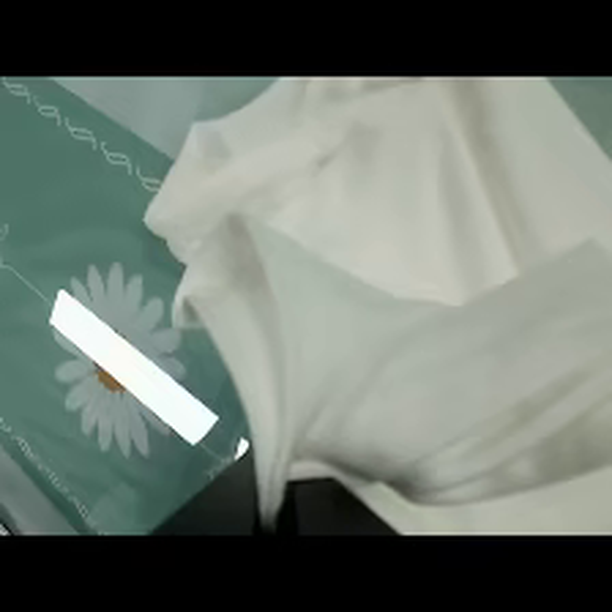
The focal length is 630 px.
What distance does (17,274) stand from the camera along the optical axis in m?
0.482

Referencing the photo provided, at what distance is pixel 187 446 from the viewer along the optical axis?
41.3 centimetres

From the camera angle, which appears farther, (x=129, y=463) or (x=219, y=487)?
(x=129, y=463)

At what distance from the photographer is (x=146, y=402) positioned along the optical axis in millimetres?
428

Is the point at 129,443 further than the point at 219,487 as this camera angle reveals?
Yes

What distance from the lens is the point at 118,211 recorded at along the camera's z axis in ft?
1.360

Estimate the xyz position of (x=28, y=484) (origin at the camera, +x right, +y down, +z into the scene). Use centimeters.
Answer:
(-19.6, 12.0, 51.8)

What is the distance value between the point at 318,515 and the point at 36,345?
39.1cm

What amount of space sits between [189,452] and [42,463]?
0.160 meters

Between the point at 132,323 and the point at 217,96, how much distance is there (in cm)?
15.6

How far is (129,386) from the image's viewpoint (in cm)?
43.4

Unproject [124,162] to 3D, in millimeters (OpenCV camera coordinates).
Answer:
(-92, -115, 406)

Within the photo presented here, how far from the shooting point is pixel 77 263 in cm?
44.4

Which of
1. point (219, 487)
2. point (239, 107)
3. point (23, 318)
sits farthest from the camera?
point (23, 318)

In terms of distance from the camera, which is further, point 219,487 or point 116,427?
point 116,427

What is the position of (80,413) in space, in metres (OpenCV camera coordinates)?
(-0.138, 0.055, 0.467)

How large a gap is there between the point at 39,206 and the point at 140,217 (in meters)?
0.101

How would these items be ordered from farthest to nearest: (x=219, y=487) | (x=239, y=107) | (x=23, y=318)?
(x=23, y=318)
(x=239, y=107)
(x=219, y=487)

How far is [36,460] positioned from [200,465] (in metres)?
0.174

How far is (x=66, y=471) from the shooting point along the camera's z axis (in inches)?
19.17

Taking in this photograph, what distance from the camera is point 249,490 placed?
157 mm

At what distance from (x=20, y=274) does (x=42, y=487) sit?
172 millimetres

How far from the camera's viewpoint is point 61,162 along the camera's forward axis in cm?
43.9
